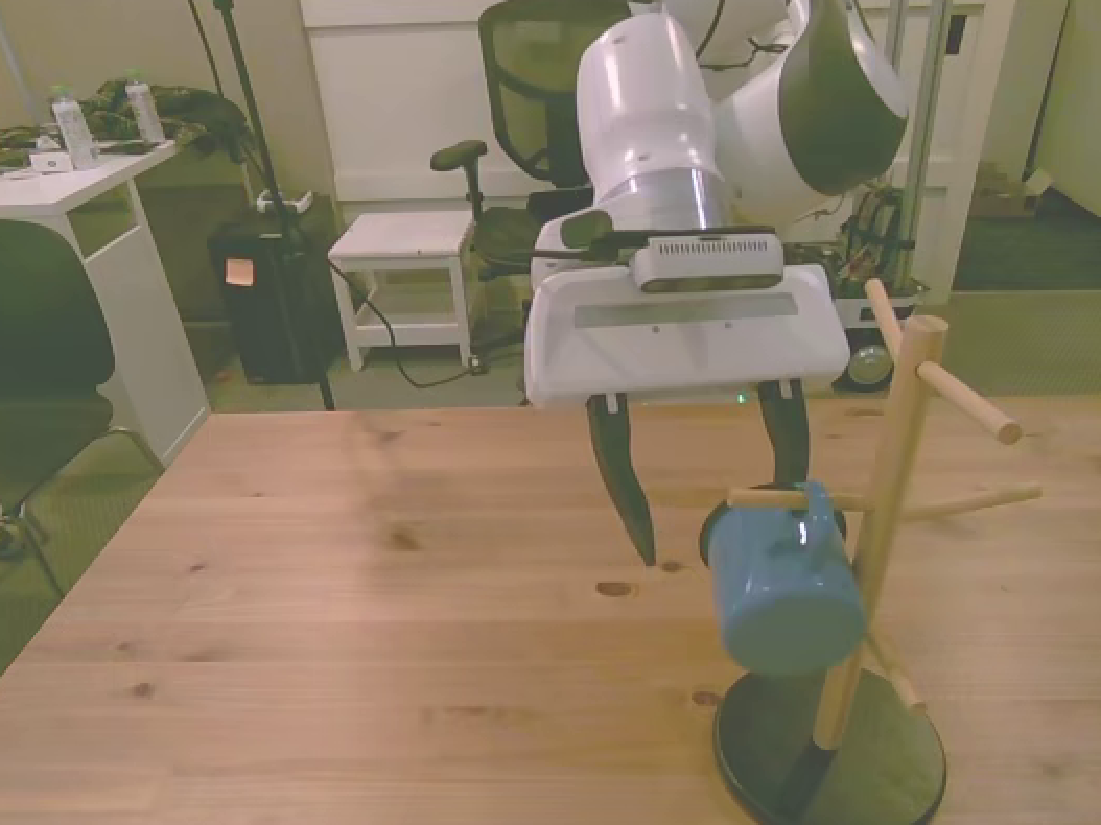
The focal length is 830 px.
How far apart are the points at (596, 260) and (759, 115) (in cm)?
15.5
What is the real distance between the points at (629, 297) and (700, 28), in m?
0.341
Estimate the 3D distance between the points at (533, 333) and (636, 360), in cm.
6.2
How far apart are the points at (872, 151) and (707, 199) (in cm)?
11.4
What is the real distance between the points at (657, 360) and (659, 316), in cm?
2.9
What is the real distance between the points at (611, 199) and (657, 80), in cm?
8.0
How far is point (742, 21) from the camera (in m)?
0.673
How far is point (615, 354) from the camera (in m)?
0.484
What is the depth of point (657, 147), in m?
0.502
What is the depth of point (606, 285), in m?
0.494
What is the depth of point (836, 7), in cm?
53.6
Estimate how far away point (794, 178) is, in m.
0.539
